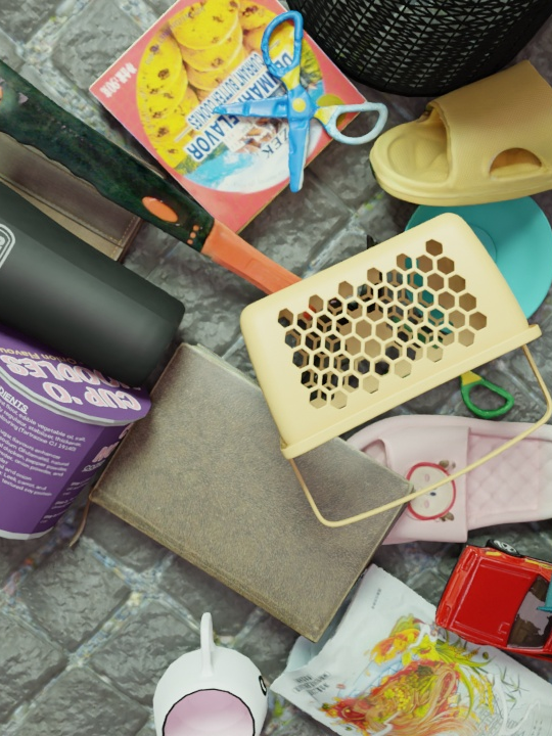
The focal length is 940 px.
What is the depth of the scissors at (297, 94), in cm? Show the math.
Opposite edges: (268, 22), (375, 138)
Real span across the line of sight ≈ 11.3 cm
Span in the image = sqrt((375 - 268)^2 + (138 - 22)^2) = 158 px
Depth = focal length * real span / span in the image = 940 * 11.3 / 158 = 67.2 cm
